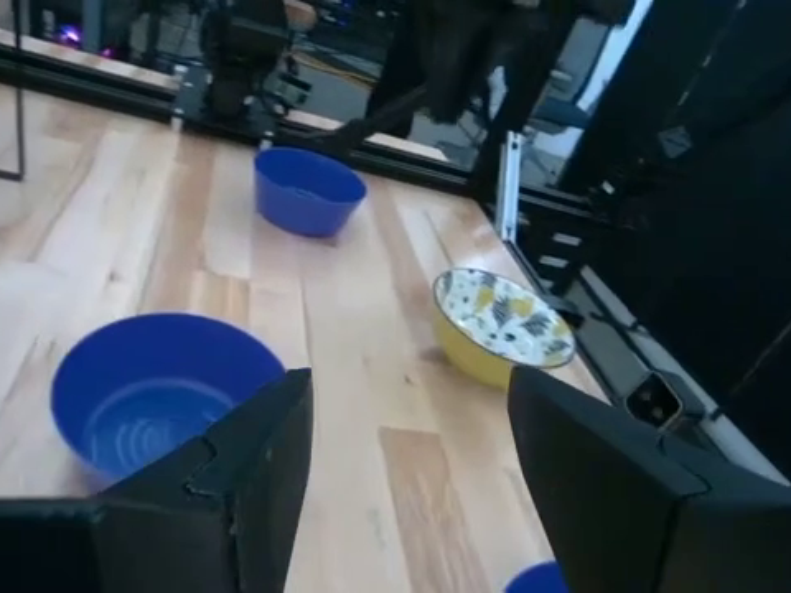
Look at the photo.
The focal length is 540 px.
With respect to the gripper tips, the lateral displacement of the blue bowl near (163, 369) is 136 millimetres left.
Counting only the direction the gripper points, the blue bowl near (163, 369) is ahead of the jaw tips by 195 millimetres.
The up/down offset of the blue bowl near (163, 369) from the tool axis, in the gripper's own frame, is 95 millimetres down.
